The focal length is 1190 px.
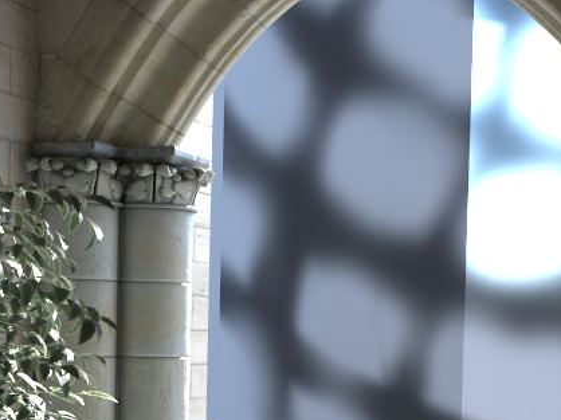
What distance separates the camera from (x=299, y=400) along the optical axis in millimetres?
5240

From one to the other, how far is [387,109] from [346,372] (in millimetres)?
1148

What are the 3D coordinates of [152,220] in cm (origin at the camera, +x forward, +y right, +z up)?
(365, -39, -3)

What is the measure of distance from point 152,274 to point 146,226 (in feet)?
0.48

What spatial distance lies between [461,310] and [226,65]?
1.83m

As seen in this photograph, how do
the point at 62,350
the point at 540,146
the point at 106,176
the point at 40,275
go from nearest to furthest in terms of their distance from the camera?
the point at 62,350
the point at 40,275
the point at 106,176
the point at 540,146

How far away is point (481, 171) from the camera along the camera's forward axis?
506 centimetres

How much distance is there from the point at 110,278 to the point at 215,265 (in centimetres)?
648

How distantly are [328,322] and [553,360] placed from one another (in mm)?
4868

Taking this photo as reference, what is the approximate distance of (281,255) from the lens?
17.5ft

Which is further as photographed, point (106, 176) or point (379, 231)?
point (379, 231)

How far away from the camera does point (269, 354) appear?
5.31 meters

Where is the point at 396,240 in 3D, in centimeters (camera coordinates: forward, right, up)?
(516, 50, -14)

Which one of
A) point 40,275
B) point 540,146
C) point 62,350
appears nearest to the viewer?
point 62,350

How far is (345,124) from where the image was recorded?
5.29 metres

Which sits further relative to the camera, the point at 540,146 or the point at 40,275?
the point at 540,146

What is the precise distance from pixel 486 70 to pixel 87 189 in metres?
2.16

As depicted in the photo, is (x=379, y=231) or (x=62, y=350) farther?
(x=379, y=231)

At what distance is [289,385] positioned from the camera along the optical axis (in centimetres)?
526

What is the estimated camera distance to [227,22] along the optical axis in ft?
11.9

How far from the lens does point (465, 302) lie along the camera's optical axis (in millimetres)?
5027

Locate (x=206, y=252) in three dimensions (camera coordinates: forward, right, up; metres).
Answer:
(4.81, -0.30, -0.17)

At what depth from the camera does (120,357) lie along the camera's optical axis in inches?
143
